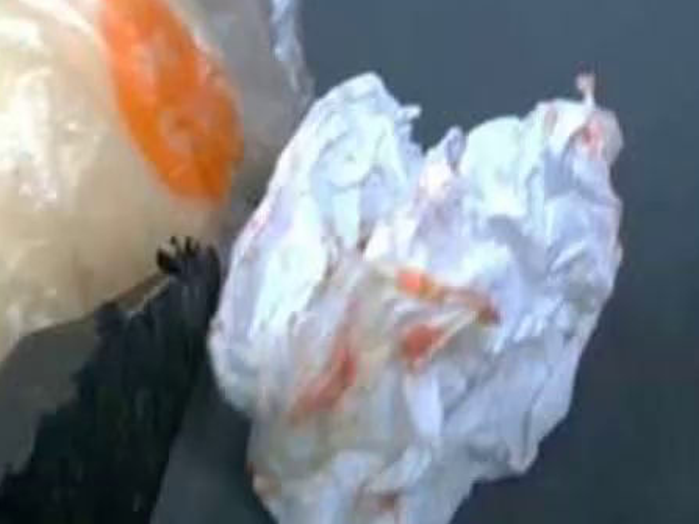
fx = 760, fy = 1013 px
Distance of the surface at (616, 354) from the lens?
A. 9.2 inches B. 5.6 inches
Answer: B
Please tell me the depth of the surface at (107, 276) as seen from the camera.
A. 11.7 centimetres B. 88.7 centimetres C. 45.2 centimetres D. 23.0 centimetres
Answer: A
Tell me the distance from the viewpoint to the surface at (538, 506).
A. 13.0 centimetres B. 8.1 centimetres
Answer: A
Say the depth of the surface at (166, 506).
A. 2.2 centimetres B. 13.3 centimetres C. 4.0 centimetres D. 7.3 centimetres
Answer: B
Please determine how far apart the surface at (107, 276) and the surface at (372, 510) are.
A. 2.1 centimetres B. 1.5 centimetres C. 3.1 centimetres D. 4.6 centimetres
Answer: D
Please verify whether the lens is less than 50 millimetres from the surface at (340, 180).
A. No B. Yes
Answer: A
